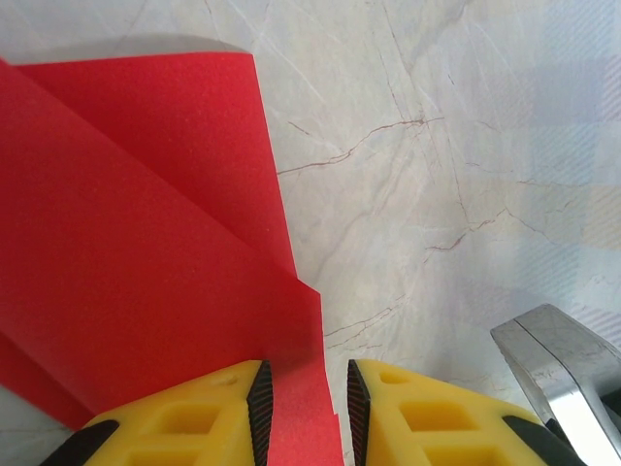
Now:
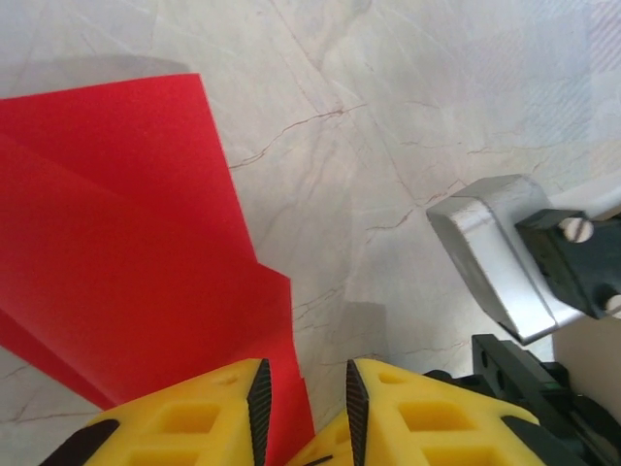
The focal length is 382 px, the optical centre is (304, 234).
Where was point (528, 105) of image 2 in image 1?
[569, 142]
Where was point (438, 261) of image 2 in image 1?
[479, 289]
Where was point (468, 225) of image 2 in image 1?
moved
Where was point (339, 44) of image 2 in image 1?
[429, 50]
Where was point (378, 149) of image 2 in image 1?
[447, 165]
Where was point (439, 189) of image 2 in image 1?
[489, 215]
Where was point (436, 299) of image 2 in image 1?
[472, 328]
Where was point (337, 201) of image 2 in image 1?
[405, 215]
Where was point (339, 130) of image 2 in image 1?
[417, 140]
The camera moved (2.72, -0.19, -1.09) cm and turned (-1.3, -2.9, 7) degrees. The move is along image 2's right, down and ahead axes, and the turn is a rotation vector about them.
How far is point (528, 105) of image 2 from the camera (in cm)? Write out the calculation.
In image 1: (569, 142)
Lens distortion: small
With the camera's turn undone = (569, 142) rotated by (1.3, 2.9, -7) degrees = (586, 95)
Disparity in x = 586 − 528 = 58 px
Pixels from centre = 586 − 304 = 282 px
Depth = (focal length × move right − pixels from centre × move ahead) / disparity = (382 × 2.72 − 282 × (-1.09)) / 58 = (1039.04 − (-307.38)) / 58 = 1346.42 / 58 = 23.2 cm
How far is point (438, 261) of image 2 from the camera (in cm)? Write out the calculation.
In image 1: (479, 289)
Lens distortion: small
With the camera's turn undone = (479, 289) rotated by (1.3, 2.9, -7) degrees = (508, 258)
Disparity in x = 508 − 438 = 70 px
Pixels from centre = 508 − 304 = 204 px
Depth = (focal length × move right − pixels from centre × move ahead) / disparity = (382 × 2.72 − 204 × (-1.09)) / 70 = (1039.04 − (-222.36)) / 70 = 1261.4 / 70 = 18.0 cm
